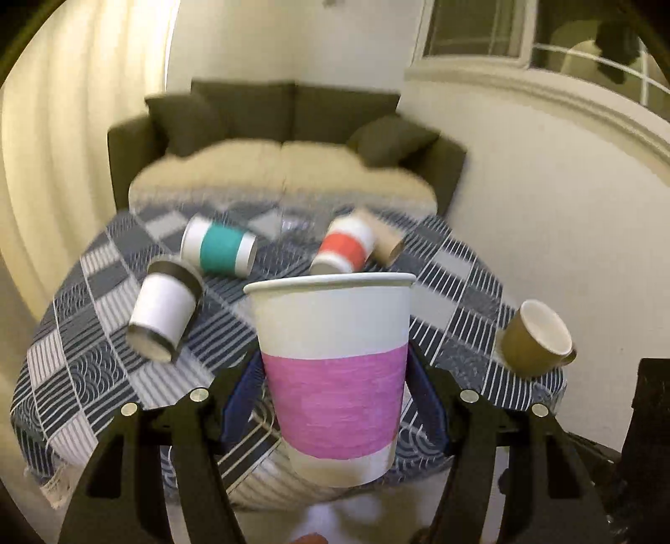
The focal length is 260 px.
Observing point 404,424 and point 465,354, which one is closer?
point 404,424

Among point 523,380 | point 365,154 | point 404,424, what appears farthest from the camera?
point 365,154

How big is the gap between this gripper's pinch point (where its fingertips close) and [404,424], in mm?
144

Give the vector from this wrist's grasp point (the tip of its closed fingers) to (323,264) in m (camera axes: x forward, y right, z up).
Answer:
(0.184, -0.016, 0.054)

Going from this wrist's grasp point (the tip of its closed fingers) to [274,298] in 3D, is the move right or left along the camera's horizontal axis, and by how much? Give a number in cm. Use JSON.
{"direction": "left", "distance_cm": 2.1}

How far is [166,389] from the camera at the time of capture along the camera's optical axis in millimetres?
194

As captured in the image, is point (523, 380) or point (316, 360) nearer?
point (316, 360)

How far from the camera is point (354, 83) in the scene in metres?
1.133

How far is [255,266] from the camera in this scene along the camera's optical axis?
35.9cm

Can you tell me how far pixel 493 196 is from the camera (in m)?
0.745

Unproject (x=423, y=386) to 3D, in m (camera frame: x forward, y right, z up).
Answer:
(0.089, 0.033, -0.041)

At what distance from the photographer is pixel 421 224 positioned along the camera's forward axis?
56.8 centimetres

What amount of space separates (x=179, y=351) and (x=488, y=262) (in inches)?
36.08

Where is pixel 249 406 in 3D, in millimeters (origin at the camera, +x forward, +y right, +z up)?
(87, -33, -48)

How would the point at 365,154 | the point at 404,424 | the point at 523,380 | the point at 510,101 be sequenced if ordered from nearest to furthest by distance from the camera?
1. the point at 404,424
2. the point at 523,380
3. the point at 510,101
4. the point at 365,154

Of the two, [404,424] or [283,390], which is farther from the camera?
[404,424]

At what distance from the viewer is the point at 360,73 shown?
3.603 ft

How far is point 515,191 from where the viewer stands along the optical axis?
64.9 centimetres

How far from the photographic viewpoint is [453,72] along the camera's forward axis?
768 millimetres

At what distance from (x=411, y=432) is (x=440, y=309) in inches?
7.70

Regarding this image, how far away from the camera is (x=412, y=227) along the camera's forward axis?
21.56 inches

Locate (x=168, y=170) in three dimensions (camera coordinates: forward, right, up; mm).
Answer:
(695, -577, 376)

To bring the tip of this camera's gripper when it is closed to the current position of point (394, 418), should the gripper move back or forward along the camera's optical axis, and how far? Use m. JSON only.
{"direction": "back", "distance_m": 0.034}

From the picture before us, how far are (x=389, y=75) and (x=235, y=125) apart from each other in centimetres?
90.9

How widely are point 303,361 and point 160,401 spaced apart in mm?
202

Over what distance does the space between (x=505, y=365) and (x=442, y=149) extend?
85.2 cm

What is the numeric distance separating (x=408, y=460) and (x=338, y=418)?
6.35 inches
